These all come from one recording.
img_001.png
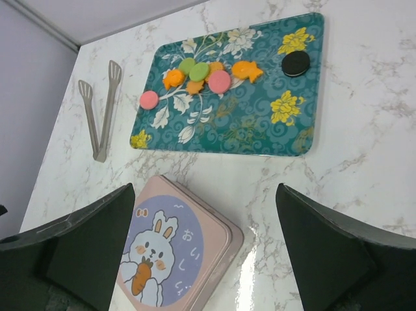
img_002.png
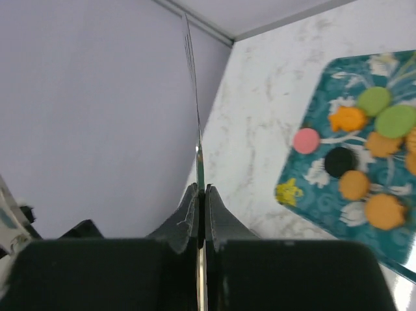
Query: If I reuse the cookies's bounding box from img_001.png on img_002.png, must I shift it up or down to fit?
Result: Down
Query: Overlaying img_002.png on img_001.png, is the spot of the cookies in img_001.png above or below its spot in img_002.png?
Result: Above
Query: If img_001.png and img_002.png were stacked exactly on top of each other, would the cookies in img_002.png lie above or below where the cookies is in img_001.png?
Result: Below
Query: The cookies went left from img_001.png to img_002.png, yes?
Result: No
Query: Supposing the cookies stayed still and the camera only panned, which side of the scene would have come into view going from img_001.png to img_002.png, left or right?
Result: Left
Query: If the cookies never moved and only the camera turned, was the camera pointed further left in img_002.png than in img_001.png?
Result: Yes
